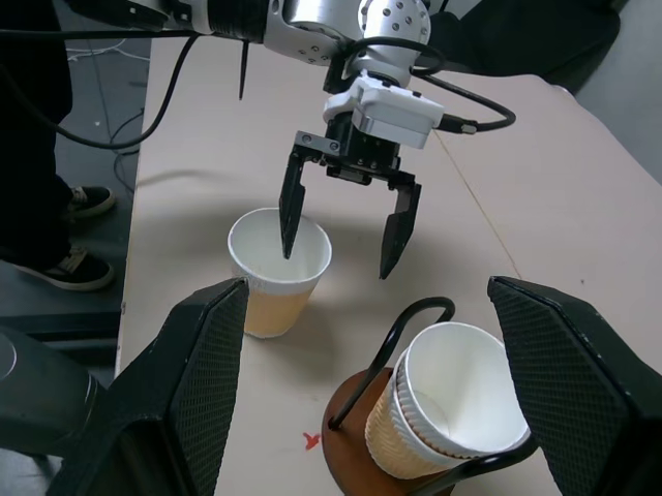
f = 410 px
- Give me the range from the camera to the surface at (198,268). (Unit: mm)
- around 364 millimetres
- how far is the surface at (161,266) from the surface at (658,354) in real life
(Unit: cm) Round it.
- around 51 centimetres
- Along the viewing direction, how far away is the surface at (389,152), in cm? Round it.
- around 28 centimetres
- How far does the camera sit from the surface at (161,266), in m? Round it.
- around 0.36 metres
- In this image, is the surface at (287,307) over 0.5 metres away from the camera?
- nope
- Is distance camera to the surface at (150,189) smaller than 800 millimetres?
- yep
